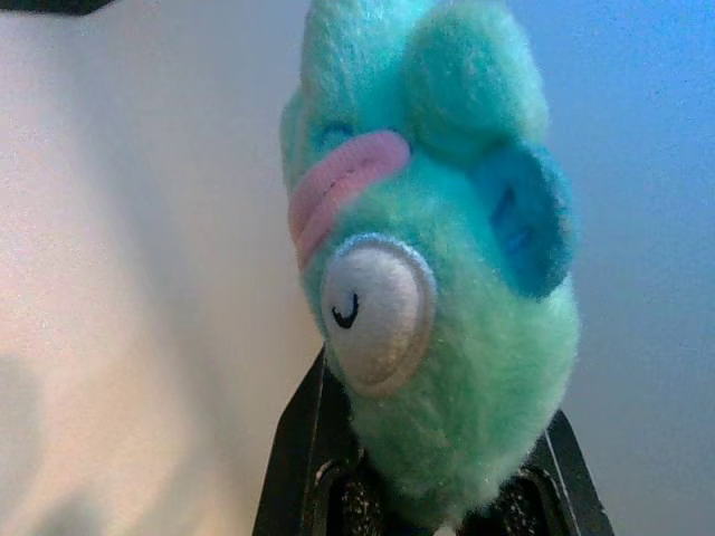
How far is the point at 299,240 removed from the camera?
0.07 m

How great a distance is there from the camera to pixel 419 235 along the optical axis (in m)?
0.06

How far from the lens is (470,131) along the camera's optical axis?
6.2 centimetres

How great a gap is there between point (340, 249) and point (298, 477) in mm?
32

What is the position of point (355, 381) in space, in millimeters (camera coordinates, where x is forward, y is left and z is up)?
(62, 1, -16)

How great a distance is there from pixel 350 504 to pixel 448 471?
0.01 meters

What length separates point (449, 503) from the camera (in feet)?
0.20

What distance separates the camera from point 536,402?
59 millimetres

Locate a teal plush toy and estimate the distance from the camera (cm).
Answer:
(430, 257), 6.0 cm

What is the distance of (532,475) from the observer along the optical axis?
0.07 meters

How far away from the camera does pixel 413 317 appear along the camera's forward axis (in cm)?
5.8

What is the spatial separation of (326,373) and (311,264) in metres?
0.02

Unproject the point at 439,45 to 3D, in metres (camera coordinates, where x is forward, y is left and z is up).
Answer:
(0.063, -0.011, 0.031)

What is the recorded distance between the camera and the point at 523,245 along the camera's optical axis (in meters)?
0.06

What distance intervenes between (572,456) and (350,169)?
0.177 feet
